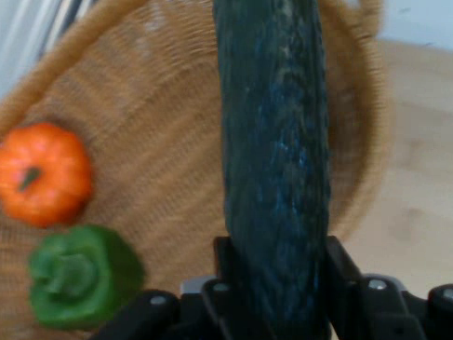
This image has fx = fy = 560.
Is the green bell pepper more than 0.044 m wide, edge to edge?
[1] Yes
[2] No
[1]
Looking at this photo, what's the depth of the small orange pumpkin?
[1] 0.81 m
[2] 0.43 m
[3] 0.23 m
[2]
Tell which is farther away: the basket or the green bell pepper.
[1] the green bell pepper
[2] the basket
[2]
Give me the depth of the cucumber.
[1] 0.08 m
[2] 0.02 m
[3] 0.16 m
[4] 0.04 m
[3]
